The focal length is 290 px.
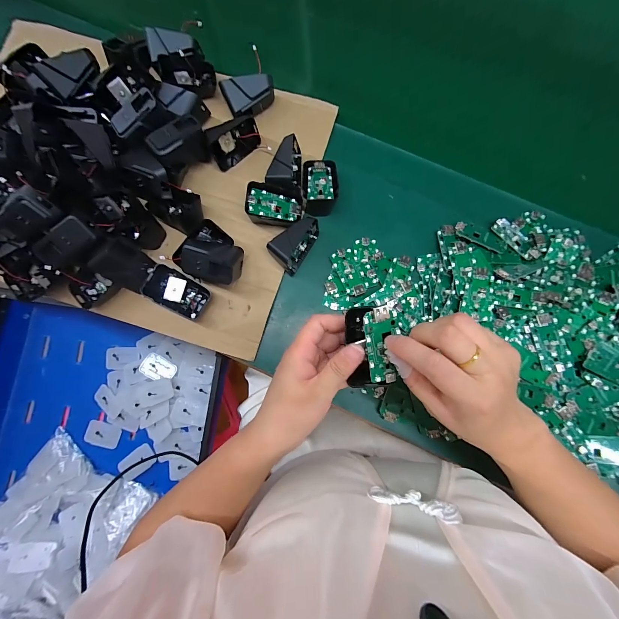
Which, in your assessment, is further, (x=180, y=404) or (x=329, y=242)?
(x=180, y=404)

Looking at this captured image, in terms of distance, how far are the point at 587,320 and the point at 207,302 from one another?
1.463ft

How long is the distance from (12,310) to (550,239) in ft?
3.077

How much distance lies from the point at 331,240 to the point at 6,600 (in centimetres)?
83.5

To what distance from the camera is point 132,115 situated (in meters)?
0.345

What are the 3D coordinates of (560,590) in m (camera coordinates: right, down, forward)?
(0.142, 0.159, 0.165)

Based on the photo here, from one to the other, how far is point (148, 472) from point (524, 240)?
759 millimetres

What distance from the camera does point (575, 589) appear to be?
0.543ft

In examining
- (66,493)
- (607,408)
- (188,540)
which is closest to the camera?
(188,540)

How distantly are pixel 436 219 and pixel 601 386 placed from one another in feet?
0.874

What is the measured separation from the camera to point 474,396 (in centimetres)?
19.4

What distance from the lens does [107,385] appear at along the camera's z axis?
60.8cm

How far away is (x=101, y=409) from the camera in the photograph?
60.5 centimetres

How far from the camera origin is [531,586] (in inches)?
6.58

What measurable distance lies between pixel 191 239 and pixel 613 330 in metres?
0.492

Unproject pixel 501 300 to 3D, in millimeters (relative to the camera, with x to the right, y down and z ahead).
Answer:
(224, -10, 339)

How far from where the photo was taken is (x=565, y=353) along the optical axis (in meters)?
0.326

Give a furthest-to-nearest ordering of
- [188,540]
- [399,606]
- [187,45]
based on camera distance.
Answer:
[187,45] > [188,540] > [399,606]

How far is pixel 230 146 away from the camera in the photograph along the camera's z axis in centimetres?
38.9

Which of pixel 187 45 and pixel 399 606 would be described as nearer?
pixel 399 606

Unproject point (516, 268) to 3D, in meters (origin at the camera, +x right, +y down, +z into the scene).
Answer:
(0.250, -0.050, 0.353)

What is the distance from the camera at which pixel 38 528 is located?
1.816 feet

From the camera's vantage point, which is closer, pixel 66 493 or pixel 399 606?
pixel 399 606
